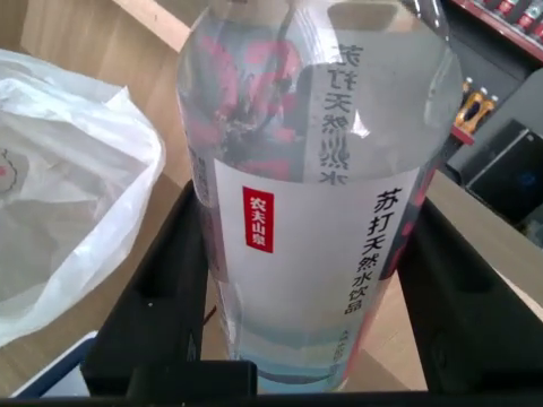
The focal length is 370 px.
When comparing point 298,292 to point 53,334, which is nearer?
point 298,292

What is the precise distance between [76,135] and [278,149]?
340 millimetres

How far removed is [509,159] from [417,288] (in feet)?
11.571

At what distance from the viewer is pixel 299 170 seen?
0.067 meters

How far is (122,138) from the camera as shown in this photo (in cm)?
33.5

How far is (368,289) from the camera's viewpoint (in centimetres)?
9.5

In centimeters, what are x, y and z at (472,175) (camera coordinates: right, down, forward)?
(172.7, -24.1, 321.4)

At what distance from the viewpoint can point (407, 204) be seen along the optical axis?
7.8 cm

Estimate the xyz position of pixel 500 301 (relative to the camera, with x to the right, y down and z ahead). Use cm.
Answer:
(4.6, 2.0, 7.5)

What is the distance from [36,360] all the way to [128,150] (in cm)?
19.4

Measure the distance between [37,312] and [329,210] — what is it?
0.854 ft

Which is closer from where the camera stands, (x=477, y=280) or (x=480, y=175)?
(x=477, y=280)

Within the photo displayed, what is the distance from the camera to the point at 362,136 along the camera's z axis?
6.6 cm

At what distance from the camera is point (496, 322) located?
71 millimetres

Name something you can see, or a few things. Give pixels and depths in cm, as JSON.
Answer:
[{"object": "bottle", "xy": [316, 193], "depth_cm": 6.9}, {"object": "bag", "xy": [5, 215], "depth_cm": 36.7}]

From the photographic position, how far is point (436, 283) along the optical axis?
3.25 inches

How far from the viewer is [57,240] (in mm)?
373
